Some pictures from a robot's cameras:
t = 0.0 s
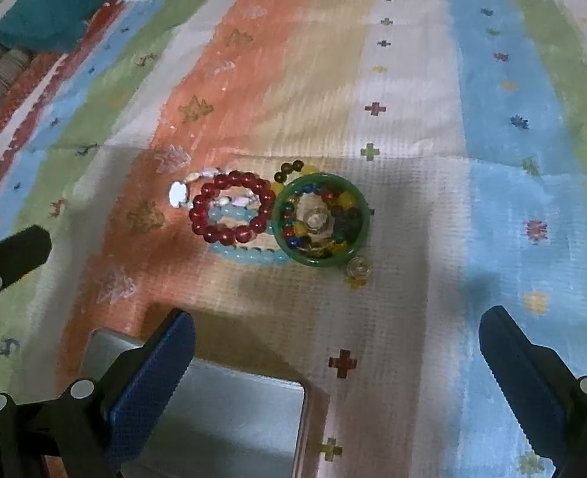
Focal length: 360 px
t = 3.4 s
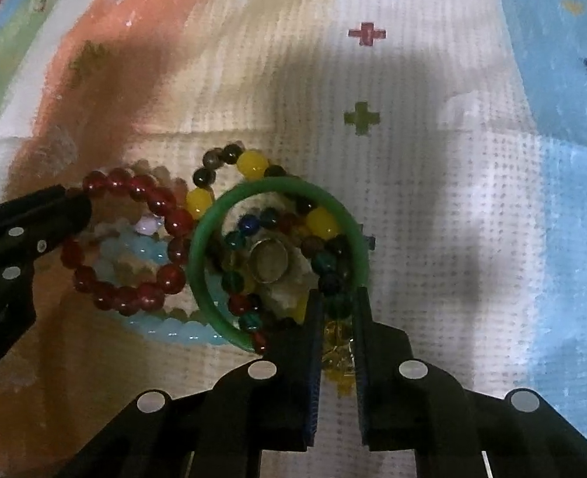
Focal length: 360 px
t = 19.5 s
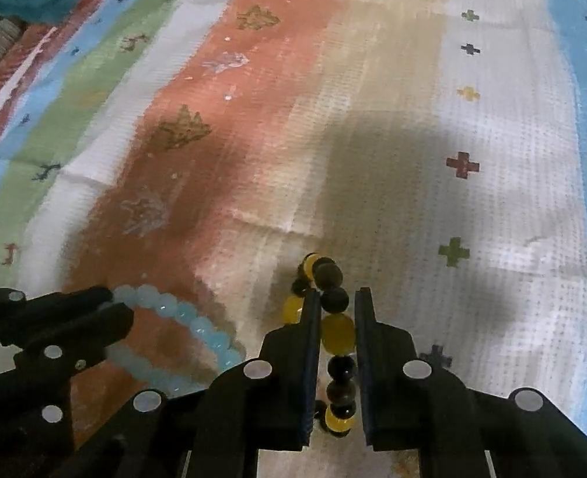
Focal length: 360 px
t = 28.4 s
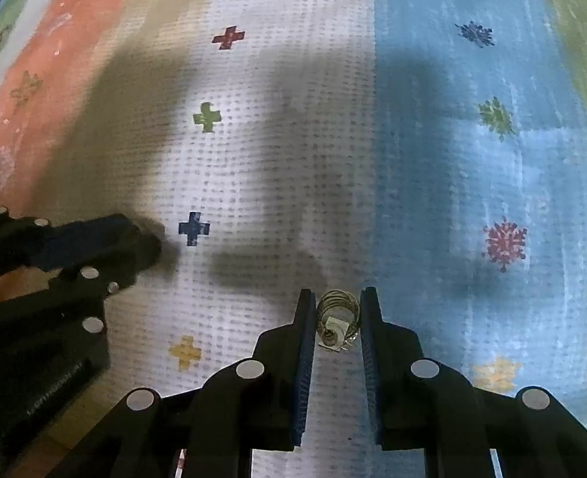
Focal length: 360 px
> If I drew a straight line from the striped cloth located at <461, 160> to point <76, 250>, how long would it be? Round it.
roughly 0.16 m
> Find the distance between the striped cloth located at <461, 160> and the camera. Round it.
roughly 0.14 m
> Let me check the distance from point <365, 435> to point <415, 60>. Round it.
roughly 0.17 m
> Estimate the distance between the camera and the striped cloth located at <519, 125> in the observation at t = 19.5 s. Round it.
roughly 0.19 m
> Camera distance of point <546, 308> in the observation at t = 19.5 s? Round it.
roughly 0.14 m
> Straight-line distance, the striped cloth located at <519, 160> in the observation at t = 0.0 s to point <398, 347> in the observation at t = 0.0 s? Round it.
roughly 0.19 m
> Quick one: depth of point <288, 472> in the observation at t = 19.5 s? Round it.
roughly 0.15 m
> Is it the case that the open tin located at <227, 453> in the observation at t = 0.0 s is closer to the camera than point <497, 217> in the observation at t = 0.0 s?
yes
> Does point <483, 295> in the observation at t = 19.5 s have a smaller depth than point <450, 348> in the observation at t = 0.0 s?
yes
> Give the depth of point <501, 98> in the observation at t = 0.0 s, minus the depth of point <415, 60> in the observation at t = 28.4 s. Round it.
0.14 m
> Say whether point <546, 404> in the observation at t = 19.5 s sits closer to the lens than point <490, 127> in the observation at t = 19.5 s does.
yes
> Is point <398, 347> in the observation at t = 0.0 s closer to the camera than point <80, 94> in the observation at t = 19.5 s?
yes
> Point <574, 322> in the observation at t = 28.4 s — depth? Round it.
roughly 0.12 m
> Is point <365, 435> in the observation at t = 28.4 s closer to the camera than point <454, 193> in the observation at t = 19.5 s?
yes
